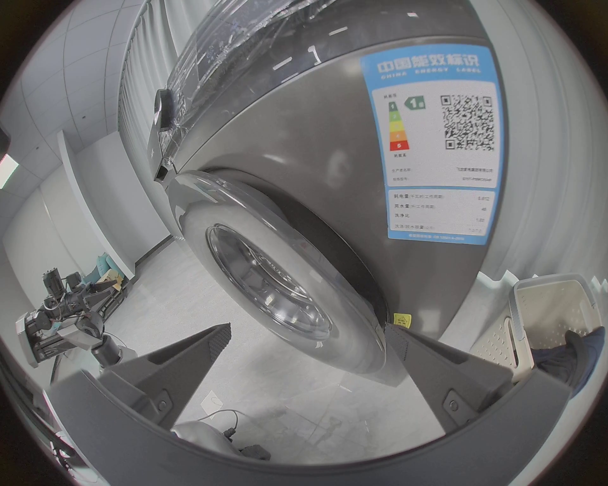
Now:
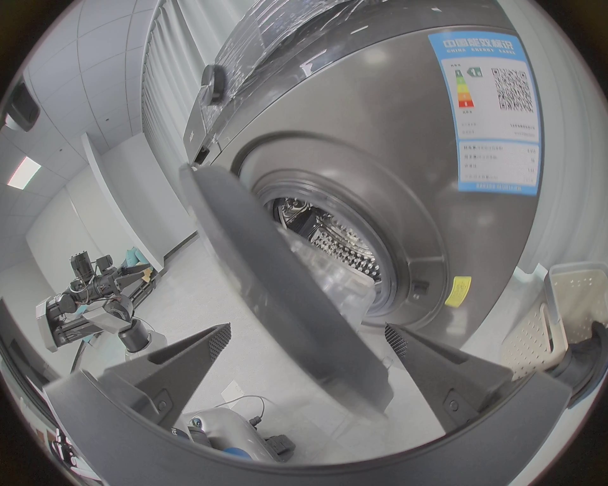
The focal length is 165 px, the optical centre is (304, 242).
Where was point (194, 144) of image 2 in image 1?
[155, 161]
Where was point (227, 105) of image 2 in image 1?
[175, 133]
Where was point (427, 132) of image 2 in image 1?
[353, 177]
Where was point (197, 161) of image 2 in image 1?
[158, 177]
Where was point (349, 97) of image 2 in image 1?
[273, 137]
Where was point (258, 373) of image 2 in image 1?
[230, 385]
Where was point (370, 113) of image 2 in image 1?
[294, 156]
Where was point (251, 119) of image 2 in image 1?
[196, 150]
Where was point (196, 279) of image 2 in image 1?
[167, 288]
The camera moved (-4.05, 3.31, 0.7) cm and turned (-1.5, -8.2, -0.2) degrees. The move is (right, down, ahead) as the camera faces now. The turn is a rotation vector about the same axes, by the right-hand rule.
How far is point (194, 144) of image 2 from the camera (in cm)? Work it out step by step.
Match in image 1: (155, 161)
Lens distortion: too large to triangulate
Depth ≈ 29.0 cm
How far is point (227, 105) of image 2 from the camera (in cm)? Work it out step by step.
Match in image 1: (175, 133)
Lens distortion: too large to triangulate
Depth ≈ 16.4 cm
